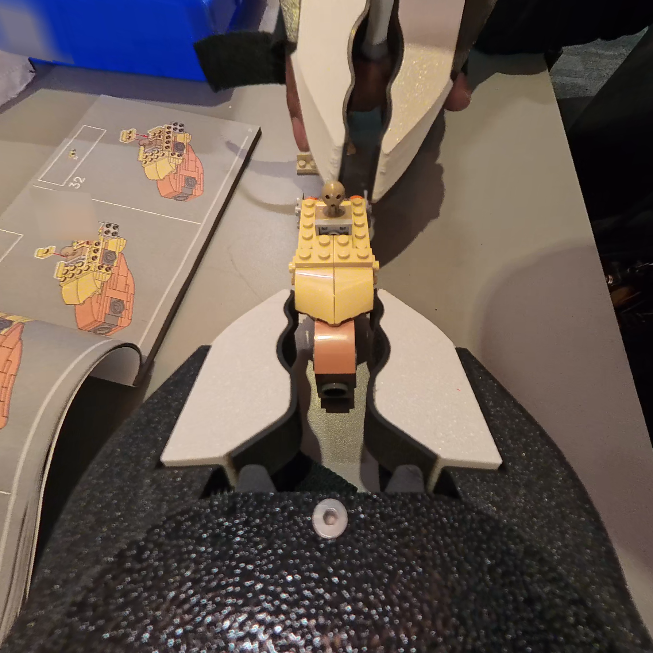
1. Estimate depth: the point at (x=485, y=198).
The point at (x=485, y=198) sits about 7.8 in away.
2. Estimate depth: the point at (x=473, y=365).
The point at (x=473, y=365) sits about 3.4 in away.
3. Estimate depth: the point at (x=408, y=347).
The point at (x=408, y=347) sits about 3.6 in away.
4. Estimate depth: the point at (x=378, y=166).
The point at (x=378, y=166) sits about 4.9 in away.
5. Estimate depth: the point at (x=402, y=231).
The point at (x=402, y=231) sits about 7.4 in away.
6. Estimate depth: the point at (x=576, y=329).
The point at (x=576, y=329) sits about 6.5 in away.
